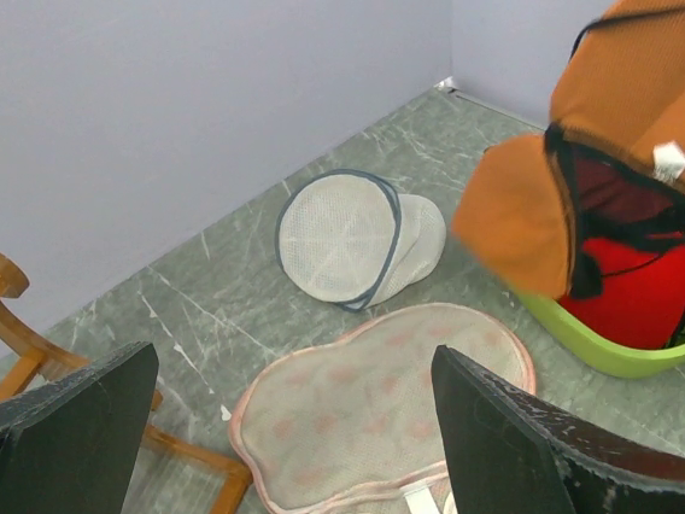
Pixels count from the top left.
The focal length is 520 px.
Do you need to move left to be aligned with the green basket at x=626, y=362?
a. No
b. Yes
a
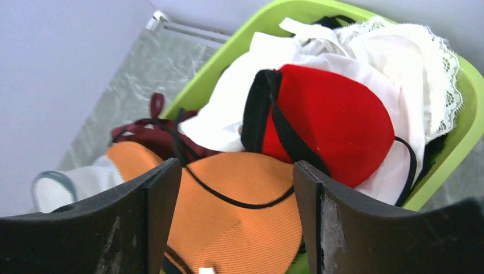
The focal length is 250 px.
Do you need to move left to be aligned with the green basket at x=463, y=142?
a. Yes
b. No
b
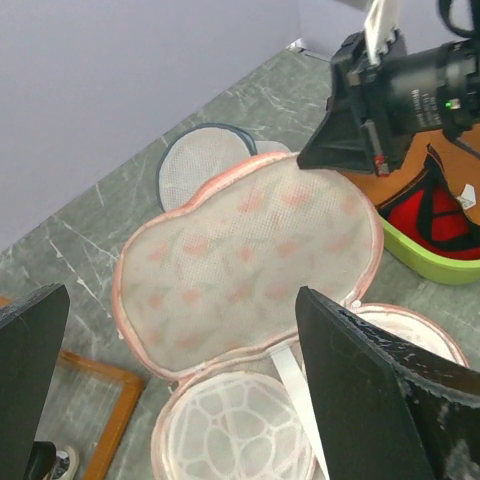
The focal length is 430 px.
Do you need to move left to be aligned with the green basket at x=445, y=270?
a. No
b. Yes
a
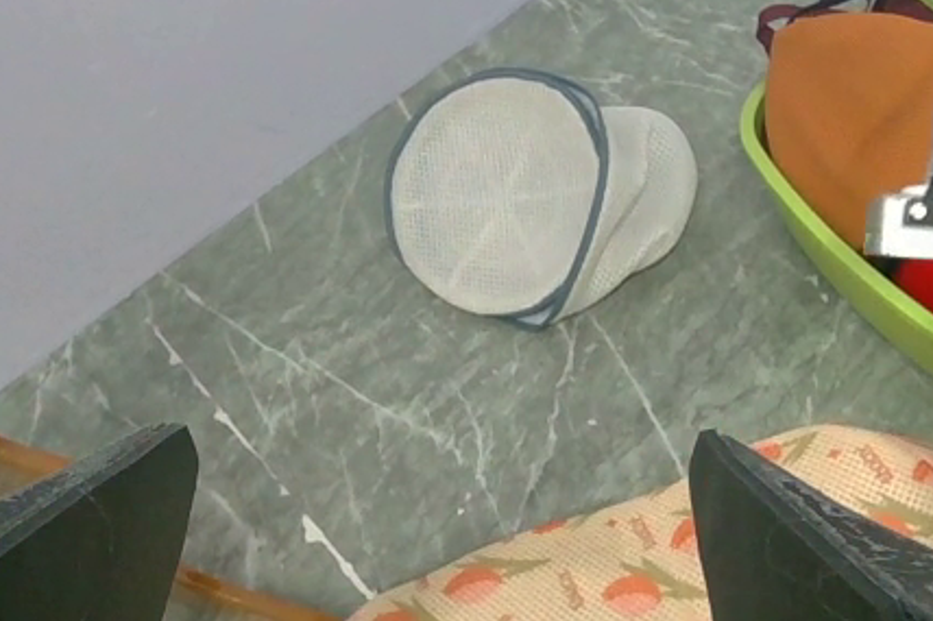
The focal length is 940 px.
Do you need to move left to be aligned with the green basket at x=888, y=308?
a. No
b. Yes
a
